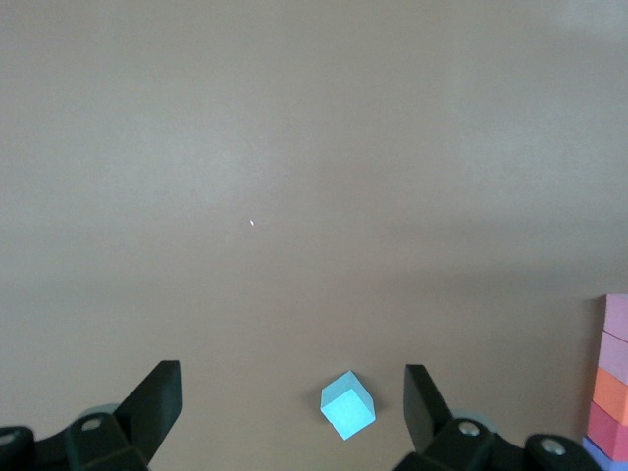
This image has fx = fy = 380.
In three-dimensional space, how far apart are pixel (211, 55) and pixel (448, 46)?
0.346 m.

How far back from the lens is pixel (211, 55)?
0.557 m.

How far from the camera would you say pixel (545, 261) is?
0.577 m.

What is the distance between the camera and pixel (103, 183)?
0.588 m.

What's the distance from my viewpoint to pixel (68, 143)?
0.583 m.

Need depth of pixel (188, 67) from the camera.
0.561 m.

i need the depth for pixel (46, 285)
0.614 m.

